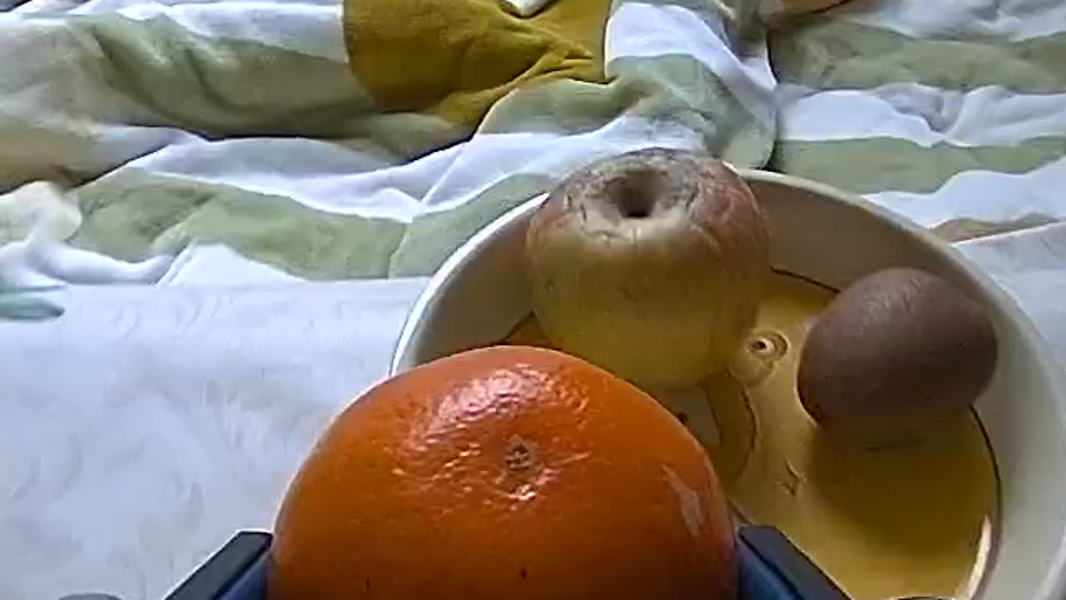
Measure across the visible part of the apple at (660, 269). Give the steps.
Physical size ≈ 6.9 cm
Edge pixels: (542, 204), (756, 323)
Size in pixels = √((756 - 542)² + (323 - 204)²) = 245 px
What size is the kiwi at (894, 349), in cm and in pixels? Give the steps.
Physical size ≈ 5.2 cm
Edge pixels: (885, 270), (907, 447)
Size in pixels = √((907 - 885)² + (447 - 270)²) = 178 px
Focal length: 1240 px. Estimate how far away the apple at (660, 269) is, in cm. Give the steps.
Depth = focal length × physical size / size in pixels = 1240 × 6.9 / 245 = 34.9 cm
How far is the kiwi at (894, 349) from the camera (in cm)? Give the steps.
Depth = focal length × physical size / size in pixels = 1240 × 5.2 / 178 = 36.2 cm
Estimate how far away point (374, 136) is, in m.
0.75
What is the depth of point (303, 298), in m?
0.41
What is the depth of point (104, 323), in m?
0.39
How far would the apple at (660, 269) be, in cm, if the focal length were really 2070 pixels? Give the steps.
Depth = focal length × physical size / size in pixels = 2070 × 6.9 / 245 = 58.3 cm
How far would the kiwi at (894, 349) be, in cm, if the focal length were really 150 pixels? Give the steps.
Depth = focal length × physical size / size in pixels = 150 × 5.2 / 178 = 4.4 cm
